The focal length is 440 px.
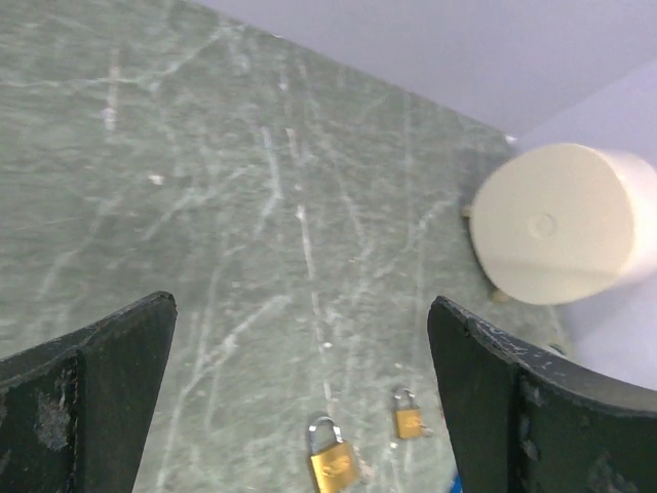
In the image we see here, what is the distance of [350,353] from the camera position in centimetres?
52.6

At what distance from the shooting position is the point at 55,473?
0.264 feet

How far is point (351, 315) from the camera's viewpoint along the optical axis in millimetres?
548

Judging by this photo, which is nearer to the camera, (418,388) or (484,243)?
(418,388)

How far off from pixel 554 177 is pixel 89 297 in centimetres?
60.4

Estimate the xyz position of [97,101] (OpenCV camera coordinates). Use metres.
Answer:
(-0.236, -0.148, 0.444)

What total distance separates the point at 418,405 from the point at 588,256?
30.8 cm

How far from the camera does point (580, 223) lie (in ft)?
2.010

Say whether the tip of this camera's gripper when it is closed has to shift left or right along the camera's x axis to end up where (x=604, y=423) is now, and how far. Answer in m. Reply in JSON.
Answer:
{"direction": "right", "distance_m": 0.046}

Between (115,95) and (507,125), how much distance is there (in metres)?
0.825

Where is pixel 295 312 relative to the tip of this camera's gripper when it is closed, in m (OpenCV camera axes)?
(-0.028, 0.056, 0.350)

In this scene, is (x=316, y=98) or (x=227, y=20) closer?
(x=227, y=20)

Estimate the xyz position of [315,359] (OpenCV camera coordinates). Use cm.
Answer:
(-1.4, 12.6, 49.4)

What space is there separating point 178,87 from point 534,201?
51.5cm

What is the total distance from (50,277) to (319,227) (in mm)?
306

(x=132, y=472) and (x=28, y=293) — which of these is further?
(x=28, y=293)

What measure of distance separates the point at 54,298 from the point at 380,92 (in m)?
0.594

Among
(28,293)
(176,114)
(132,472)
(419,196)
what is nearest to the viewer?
(132,472)

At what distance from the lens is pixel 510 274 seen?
0.696 m

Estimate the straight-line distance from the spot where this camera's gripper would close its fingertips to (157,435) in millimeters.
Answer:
298

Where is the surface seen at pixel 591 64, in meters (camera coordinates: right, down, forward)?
(0.491, -0.340, 0.832)

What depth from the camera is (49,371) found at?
81mm

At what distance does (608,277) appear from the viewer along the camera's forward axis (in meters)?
0.591

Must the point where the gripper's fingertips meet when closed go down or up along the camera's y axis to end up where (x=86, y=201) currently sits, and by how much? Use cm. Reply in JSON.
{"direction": "up", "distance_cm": 6.0}

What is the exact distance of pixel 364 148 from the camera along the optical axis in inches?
26.75

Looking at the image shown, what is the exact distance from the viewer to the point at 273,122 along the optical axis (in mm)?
583

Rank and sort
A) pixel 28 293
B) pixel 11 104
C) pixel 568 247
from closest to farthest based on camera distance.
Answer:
pixel 28 293 < pixel 11 104 < pixel 568 247
